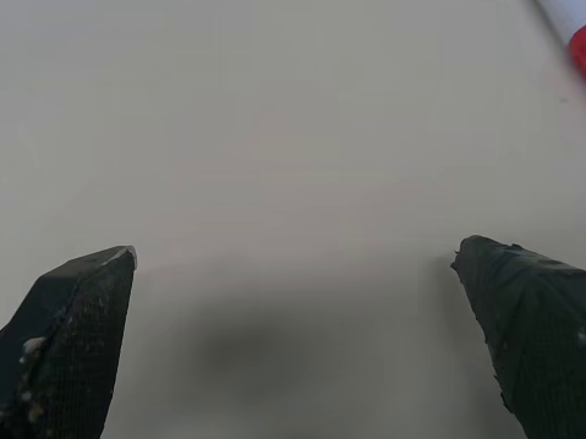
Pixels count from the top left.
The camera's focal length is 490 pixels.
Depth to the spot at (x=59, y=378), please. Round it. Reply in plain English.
The spot at (x=59, y=378) has a depth from the camera of 6 cm.
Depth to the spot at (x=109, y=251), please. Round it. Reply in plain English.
The spot at (x=109, y=251) has a depth from the camera of 10 cm.
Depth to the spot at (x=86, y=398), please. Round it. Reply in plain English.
The spot at (x=86, y=398) has a depth from the camera of 7 cm.
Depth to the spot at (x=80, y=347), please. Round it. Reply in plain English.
The spot at (x=80, y=347) has a depth from the camera of 7 cm.
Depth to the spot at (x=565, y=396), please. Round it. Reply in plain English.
The spot at (x=565, y=396) has a depth from the camera of 7 cm.
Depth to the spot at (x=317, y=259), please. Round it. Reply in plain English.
The spot at (x=317, y=259) has a depth from the camera of 12 cm.
